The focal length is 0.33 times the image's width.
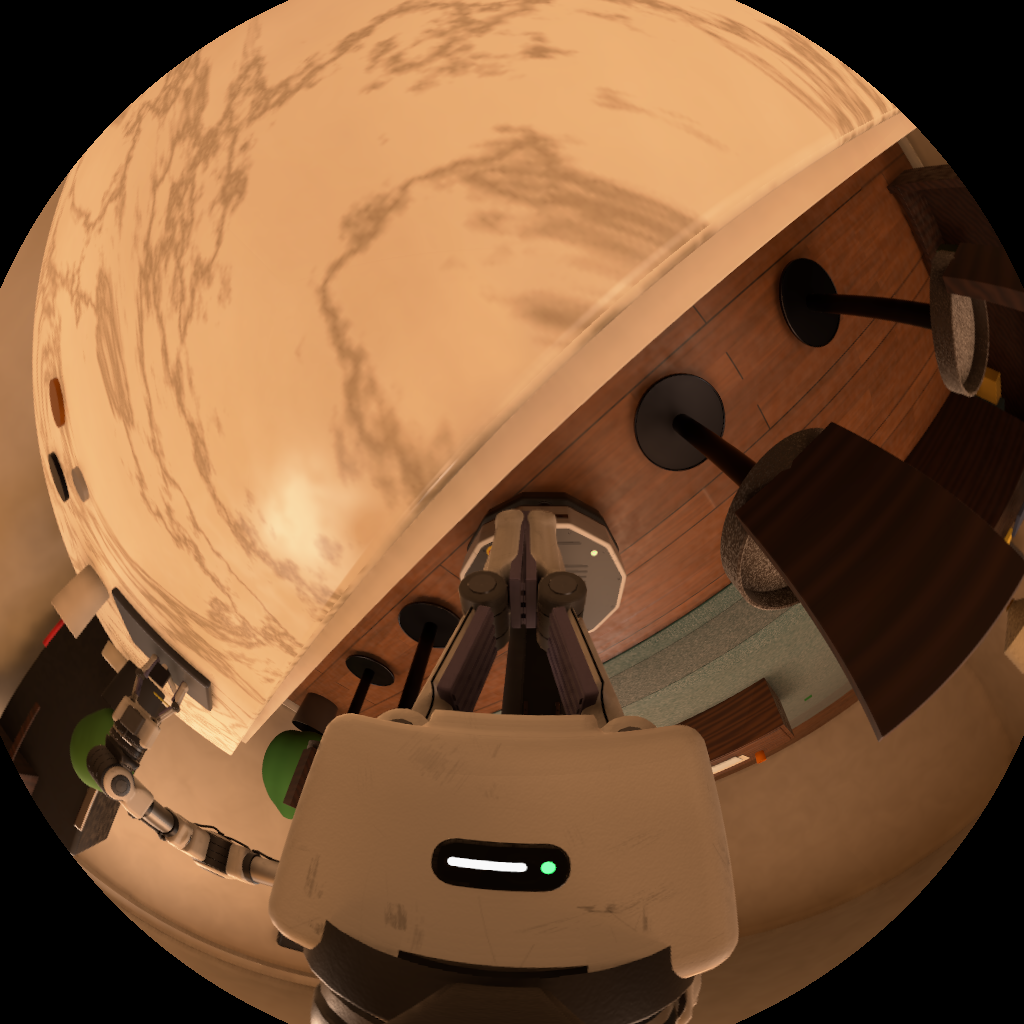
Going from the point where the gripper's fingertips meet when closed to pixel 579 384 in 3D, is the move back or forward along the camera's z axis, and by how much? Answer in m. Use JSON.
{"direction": "forward", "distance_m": 0.074}

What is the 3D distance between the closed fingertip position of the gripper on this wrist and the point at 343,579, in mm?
101

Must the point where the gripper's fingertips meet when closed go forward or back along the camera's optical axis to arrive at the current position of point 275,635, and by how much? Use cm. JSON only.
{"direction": "forward", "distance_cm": 6.8}

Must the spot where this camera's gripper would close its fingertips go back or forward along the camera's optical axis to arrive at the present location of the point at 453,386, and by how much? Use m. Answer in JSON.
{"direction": "back", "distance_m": 0.025}

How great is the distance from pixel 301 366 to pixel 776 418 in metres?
1.41

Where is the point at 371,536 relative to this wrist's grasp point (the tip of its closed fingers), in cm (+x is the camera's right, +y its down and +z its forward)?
(-7.0, -0.5, 1.0)

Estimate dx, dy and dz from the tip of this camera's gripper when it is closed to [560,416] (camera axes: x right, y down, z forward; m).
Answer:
(0.028, -0.081, 0.086)

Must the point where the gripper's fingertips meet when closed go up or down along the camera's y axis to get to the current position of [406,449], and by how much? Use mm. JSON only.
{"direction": "up", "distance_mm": 40}

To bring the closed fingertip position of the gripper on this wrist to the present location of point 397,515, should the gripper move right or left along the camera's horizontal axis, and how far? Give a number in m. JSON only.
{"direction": "left", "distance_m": 0.055}

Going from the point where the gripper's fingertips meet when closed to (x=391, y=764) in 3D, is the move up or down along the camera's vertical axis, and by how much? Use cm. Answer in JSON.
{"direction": "down", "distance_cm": 2.5}

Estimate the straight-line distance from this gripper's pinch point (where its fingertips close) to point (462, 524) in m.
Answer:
1.17

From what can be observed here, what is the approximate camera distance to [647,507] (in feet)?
3.92

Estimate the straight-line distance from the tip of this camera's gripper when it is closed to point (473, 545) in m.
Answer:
0.96

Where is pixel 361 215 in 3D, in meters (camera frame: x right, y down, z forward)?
(-0.053, -0.105, 0.078)

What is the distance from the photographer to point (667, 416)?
983 millimetres

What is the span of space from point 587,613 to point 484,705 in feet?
4.48

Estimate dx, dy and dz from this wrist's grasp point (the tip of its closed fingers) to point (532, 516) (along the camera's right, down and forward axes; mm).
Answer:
(3, -15, -2)

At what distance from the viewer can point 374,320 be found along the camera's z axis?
0.10 meters

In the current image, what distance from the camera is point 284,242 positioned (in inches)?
3.15

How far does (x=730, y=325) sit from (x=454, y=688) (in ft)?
4.10
